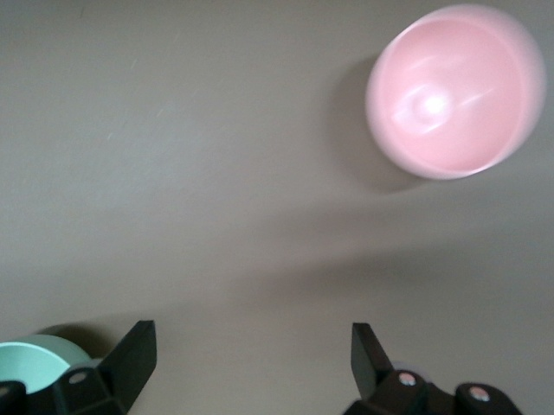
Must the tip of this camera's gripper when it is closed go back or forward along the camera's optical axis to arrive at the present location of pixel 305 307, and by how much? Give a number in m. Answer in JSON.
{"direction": "forward", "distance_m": 0.193}

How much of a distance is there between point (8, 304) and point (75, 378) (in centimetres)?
35.2

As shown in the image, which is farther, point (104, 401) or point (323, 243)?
point (323, 243)

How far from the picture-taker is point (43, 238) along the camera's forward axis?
0.36 m

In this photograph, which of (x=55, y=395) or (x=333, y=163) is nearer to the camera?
(x=55, y=395)

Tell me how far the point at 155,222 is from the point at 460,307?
13.18 inches

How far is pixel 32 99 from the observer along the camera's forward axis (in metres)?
0.34

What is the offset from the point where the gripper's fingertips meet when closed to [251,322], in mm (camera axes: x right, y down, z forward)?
(-19, 63, 196)

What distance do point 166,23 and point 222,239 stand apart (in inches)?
8.91

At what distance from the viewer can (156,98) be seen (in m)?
0.34

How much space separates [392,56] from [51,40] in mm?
335

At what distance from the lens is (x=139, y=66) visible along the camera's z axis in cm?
33.8

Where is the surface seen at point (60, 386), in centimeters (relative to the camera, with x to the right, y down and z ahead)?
(-6.7, 5.4, 10.1)

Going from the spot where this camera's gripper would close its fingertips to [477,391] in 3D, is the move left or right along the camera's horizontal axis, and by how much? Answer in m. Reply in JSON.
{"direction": "right", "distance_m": 0.068}

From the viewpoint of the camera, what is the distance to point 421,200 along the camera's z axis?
344mm

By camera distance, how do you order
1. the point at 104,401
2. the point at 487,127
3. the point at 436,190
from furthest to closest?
the point at 436,190
the point at 487,127
the point at 104,401

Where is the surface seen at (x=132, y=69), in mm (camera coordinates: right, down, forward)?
(-150, -142, 339)

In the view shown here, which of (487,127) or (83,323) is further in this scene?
(83,323)

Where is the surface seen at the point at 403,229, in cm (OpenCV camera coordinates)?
(12.9, 2.2, 34.7)

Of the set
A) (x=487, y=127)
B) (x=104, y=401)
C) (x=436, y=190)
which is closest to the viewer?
(x=104, y=401)

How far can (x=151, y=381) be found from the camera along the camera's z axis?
0.37 meters

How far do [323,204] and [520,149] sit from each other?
0.21 meters

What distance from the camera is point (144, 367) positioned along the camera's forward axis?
0.14 m

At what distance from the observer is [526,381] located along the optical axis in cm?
35.9

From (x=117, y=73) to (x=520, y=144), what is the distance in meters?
0.42

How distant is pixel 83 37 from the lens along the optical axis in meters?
0.34

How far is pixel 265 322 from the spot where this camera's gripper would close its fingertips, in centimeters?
20.5
